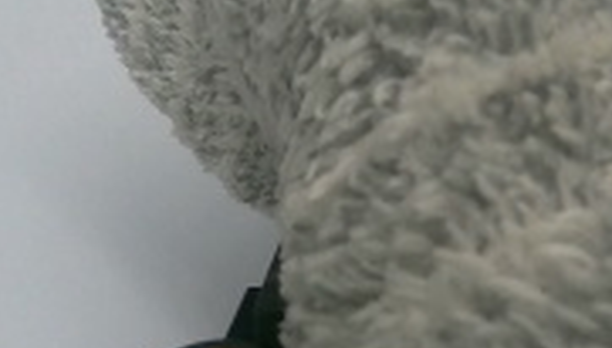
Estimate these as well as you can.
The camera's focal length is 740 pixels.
the cloth @ x=549, y=221/the spot at pixel x=133, y=197 farther from lens: the spot at pixel x=133, y=197
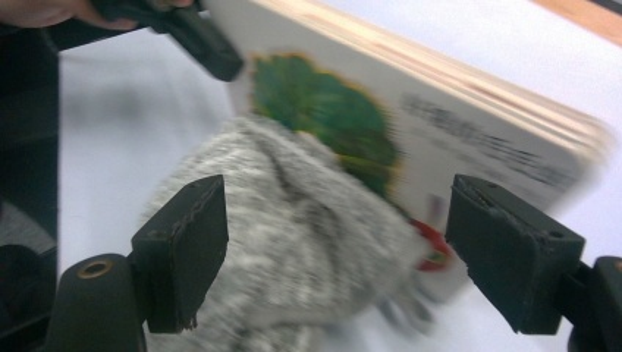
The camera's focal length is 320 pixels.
the sock @ x=294, y=235/the spot at pixel x=427, y=85 farther from lens: the sock @ x=294, y=235
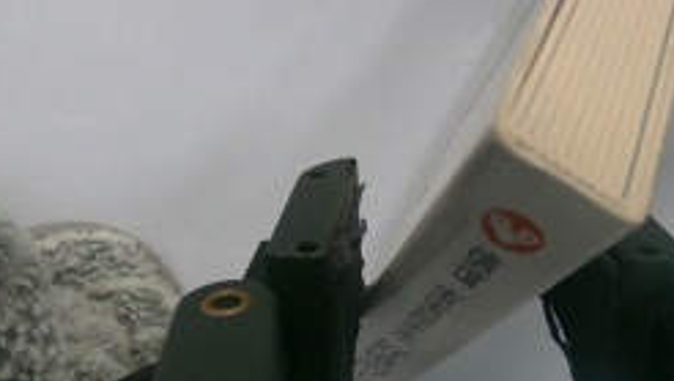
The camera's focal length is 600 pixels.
the spot at pixel x=341, y=86/the spot at pixel x=489, y=217 farther from lens: the spot at pixel x=341, y=86
